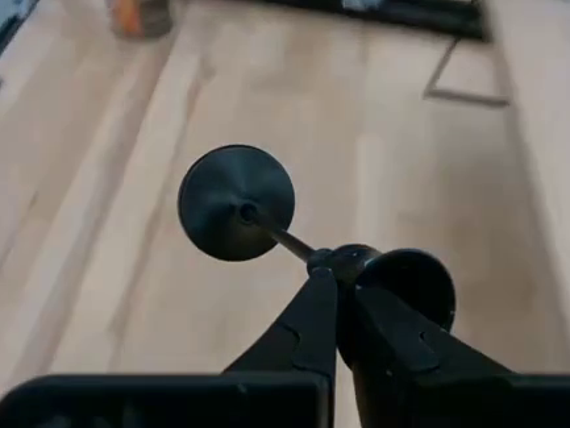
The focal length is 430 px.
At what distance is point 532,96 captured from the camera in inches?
13.24

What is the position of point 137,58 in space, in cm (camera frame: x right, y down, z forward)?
(-17.8, -18.8, 51.7)

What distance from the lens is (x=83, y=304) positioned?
1.187 ft

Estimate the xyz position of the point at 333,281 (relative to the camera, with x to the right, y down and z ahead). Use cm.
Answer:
(1.1, 1.5, 9.7)

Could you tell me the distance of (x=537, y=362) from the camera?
14.71 inches

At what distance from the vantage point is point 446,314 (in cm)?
10.3

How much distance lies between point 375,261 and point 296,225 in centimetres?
32.1

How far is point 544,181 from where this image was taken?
292mm

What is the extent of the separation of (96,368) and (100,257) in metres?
0.096

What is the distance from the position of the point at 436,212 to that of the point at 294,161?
16.1 cm

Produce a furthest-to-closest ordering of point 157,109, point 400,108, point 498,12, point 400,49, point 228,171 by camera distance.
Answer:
1. point 400,49
2. point 400,108
3. point 157,109
4. point 498,12
5. point 228,171

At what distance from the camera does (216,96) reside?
498 mm

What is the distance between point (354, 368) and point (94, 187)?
392 millimetres

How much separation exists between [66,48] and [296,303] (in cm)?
54.9

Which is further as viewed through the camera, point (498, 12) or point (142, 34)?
point (142, 34)

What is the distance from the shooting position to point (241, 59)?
1.755ft

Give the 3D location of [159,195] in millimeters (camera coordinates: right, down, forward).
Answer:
(-123, -18, 423)

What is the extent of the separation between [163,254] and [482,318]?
300 millimetres

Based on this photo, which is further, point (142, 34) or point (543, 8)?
point (142, 34)

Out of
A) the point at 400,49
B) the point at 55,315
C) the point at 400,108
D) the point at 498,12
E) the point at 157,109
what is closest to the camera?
the point at 55,315

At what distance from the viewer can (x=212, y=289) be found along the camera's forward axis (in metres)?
0.379

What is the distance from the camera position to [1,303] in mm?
355

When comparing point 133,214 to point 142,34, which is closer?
point 133,214
